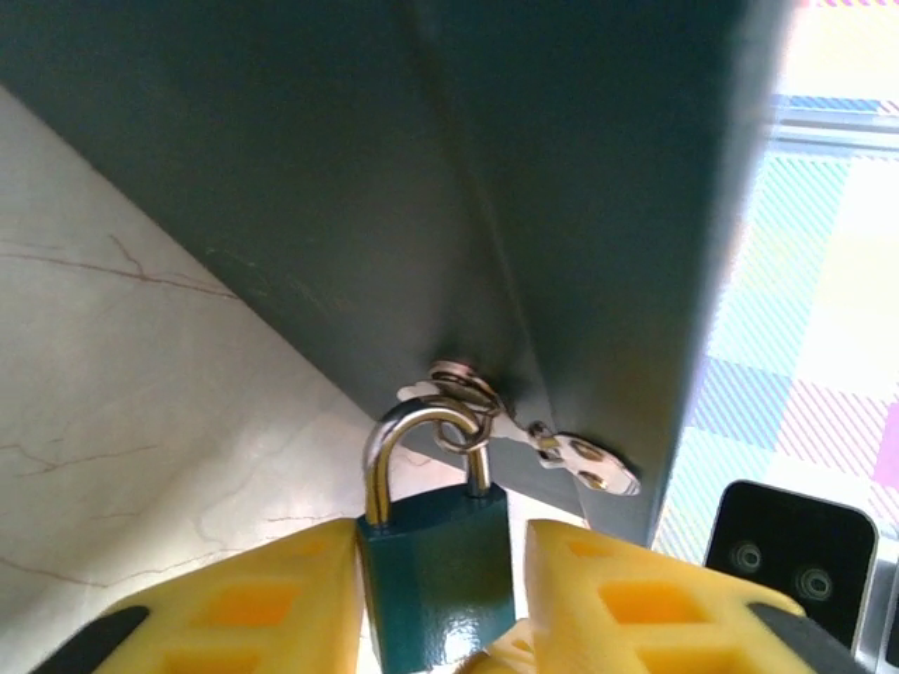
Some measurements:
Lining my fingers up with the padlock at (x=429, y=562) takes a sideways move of 0.1 in to the left.
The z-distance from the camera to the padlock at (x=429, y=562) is 3.3 in.
